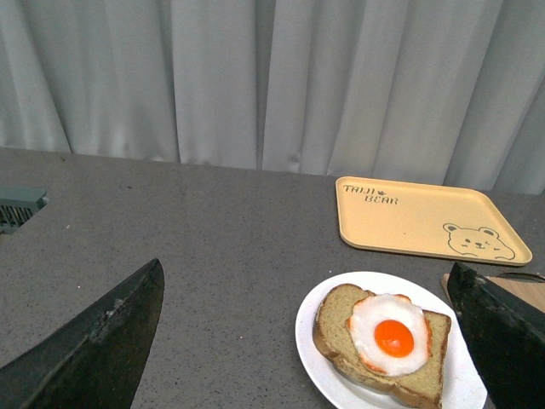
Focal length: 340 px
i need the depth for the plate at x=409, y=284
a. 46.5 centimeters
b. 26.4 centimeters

a

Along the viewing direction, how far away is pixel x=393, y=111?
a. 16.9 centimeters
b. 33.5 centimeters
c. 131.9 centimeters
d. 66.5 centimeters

d

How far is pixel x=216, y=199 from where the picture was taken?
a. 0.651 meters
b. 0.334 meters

a

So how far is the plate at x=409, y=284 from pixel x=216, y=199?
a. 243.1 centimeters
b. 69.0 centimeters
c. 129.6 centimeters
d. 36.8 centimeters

d

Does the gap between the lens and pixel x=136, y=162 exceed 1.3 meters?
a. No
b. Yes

a

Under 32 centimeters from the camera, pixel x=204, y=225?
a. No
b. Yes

a

